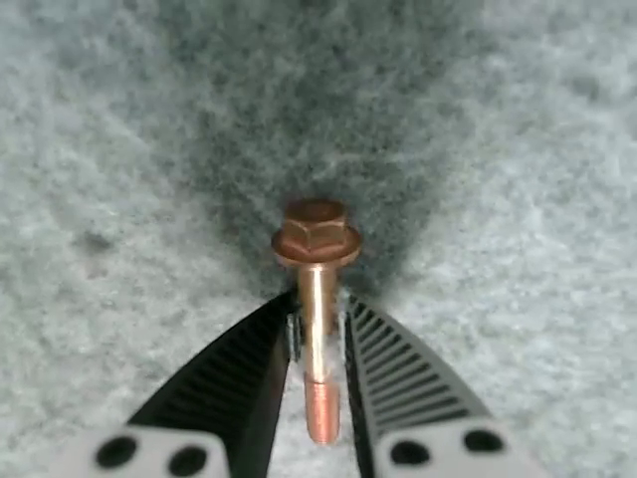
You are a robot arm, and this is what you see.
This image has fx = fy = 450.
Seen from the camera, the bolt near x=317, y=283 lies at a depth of 10.8 cm.
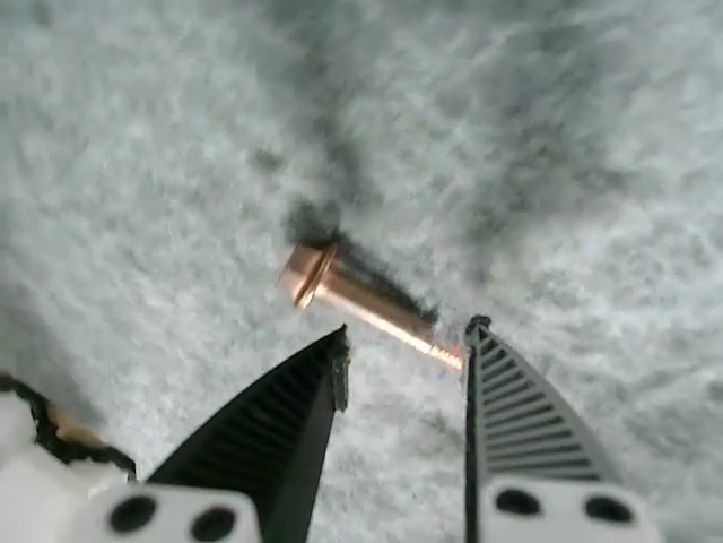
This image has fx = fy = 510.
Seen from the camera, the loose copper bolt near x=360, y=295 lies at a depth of 14.1 cm.
